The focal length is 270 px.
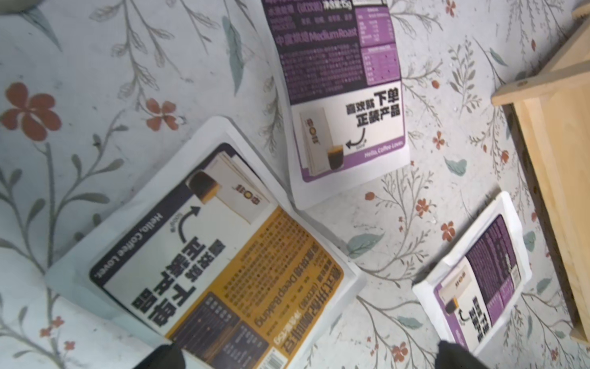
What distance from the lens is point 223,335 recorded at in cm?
12.2

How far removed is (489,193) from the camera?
22.9 cm

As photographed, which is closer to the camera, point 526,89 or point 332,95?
point 332,95

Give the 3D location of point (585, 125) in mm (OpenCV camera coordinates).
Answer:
(281, -52, 252)

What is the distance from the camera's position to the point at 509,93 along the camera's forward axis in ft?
0.697

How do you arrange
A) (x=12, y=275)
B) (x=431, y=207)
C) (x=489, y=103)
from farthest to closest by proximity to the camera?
(x=489, y=103) → (x=431, y=207) → (x=12, y=275)

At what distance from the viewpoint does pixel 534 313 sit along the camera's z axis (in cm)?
26.3

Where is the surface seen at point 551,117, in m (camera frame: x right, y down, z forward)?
(0.222, -0.053, 0.228)

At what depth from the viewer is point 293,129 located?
14.2cm

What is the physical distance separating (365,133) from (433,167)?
0.076 m

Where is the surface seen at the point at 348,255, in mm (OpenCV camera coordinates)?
(35, 44, 170)

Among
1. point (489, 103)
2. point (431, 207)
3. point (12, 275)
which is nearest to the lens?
point (12, 275)

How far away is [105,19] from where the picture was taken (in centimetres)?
12.1

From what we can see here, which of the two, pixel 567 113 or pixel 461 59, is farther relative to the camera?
pixel 567 113

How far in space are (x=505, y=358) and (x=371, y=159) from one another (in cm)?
24.8

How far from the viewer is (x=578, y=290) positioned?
25.6cm

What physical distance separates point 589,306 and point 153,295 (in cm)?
40.6

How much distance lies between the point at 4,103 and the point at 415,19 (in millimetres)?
224

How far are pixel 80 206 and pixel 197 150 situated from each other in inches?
2.06

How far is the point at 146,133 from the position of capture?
0.417ft

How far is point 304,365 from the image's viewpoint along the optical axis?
0.158 meters

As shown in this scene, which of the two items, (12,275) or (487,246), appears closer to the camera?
(12,275)

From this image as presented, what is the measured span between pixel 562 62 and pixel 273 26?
25.8 centimetres
